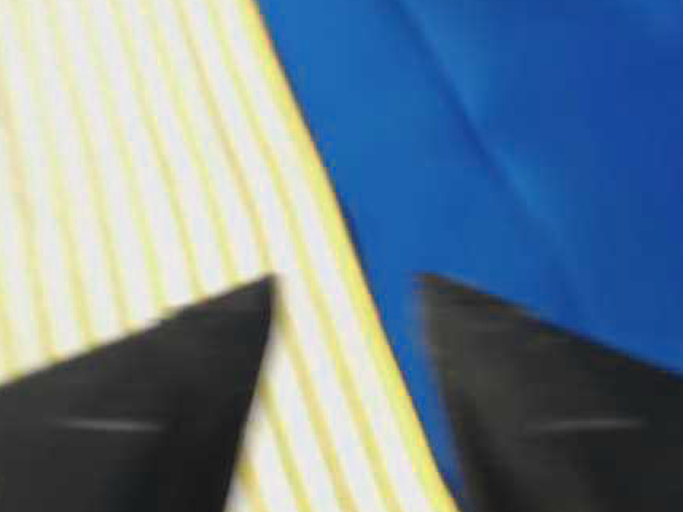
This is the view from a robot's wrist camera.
The depth of the point at <309, 406> is 35 cm.
Of the point at <277, 420> and the point at <624, 78>, the one with the larger depth is the point at <624, 78>.
Weighing the point at <398, 493> against the point at <535, 209> for camera distance, the nearer is the point at <398, 493>.
The range from the camera to the point at <604, 182> is 40 cm.
The distance of the point at <277, 420> from the point at <561, 210> is about 13 cm.
From where the picture was taken, the point at <561, 210> is about 39 cm away.
Taking depth into account, the point at <398, 493> and the point at <309, 406> are 4 cm apart.
The distance of the point at <535, 209> from the point at <624, 78> is about 8 cm.
